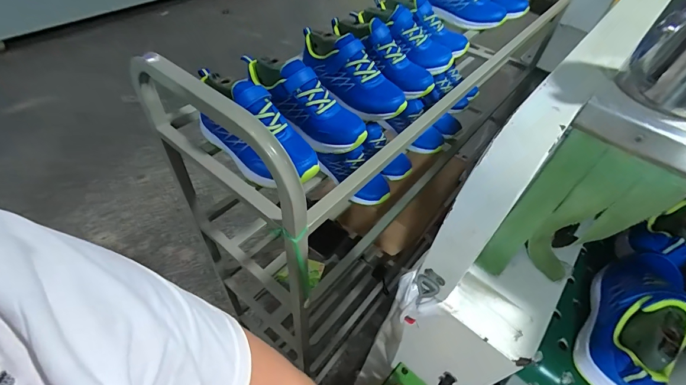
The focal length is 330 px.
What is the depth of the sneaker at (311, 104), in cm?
46.2
